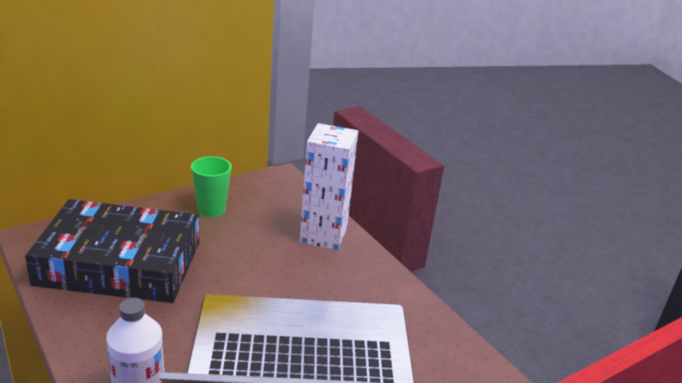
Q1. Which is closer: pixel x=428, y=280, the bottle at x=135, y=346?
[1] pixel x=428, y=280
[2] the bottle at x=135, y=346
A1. 2

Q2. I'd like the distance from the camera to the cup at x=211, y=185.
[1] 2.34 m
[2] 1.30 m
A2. 2

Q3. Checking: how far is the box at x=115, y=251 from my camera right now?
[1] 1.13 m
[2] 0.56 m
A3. 1

